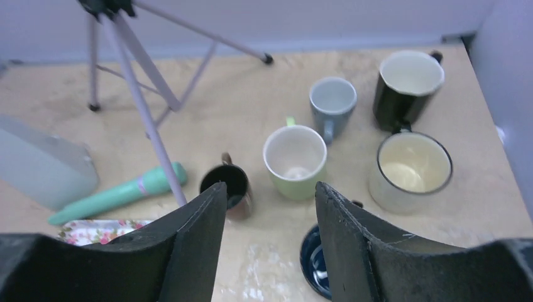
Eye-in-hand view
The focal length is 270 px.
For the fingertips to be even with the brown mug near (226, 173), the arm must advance one hundred fifty-six millimetres.
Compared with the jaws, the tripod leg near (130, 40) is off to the left.
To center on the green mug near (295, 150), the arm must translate right.
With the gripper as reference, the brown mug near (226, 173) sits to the left.
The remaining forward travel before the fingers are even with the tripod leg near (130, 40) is two hundred eighty-four millimetres.
